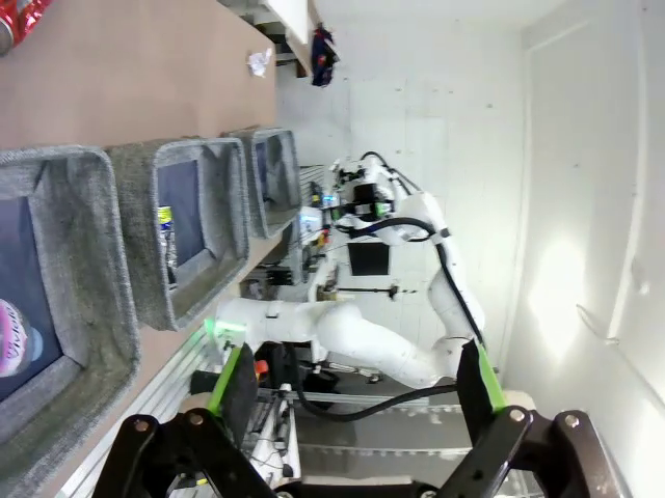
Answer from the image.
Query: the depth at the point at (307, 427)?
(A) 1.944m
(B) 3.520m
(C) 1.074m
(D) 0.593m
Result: (B)
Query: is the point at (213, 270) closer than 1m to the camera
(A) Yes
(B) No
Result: (A)
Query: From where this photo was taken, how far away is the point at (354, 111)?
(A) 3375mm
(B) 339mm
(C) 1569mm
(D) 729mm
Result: (A)
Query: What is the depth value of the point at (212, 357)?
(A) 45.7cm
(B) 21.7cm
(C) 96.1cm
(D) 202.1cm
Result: (C)
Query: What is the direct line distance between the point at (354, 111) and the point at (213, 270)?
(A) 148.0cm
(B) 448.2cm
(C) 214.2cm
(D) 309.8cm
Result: (D)
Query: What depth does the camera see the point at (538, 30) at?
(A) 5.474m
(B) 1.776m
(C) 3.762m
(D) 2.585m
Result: (D)
